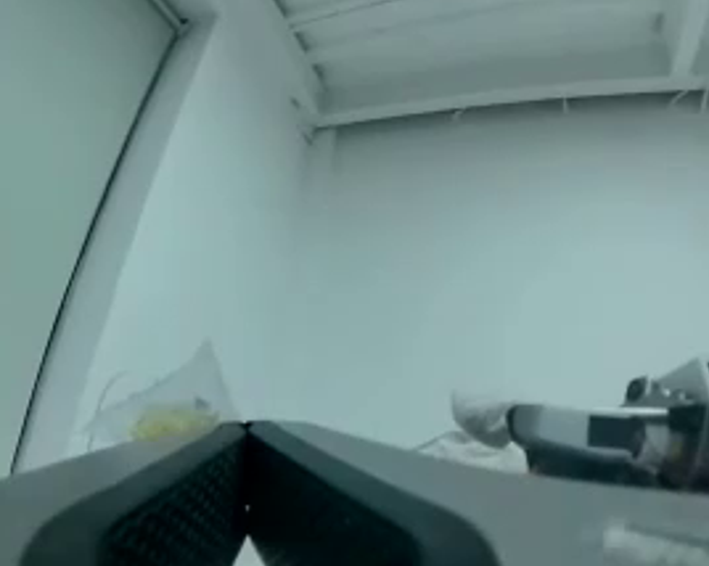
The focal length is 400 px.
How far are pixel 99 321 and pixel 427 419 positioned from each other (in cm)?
133.2

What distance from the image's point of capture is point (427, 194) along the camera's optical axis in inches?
80.40

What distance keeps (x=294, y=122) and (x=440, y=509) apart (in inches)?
85.88

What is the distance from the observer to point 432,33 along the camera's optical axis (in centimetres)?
177.1

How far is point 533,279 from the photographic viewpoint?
1797mm

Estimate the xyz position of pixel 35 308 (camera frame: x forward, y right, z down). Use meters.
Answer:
(0.927, -0.910, 0.110)

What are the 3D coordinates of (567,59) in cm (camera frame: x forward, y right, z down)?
(181.3, 113.0, -104.8)

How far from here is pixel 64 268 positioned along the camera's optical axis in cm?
101.4

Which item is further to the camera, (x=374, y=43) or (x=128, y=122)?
(x=374, y=43)

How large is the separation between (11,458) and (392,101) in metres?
2.253

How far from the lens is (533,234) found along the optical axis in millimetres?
1858

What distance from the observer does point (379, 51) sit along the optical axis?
74.92 inches

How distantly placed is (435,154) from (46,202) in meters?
1.841

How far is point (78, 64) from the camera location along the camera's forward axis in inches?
37.52

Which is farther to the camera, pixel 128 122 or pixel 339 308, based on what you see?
pixel 339 308

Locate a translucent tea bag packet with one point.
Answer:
(157, 398)

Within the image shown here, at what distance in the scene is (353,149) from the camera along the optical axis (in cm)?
223.4

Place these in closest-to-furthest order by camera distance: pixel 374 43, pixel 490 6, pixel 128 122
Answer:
pixel 128 122 < pixel 490 6 < pixel 374 43
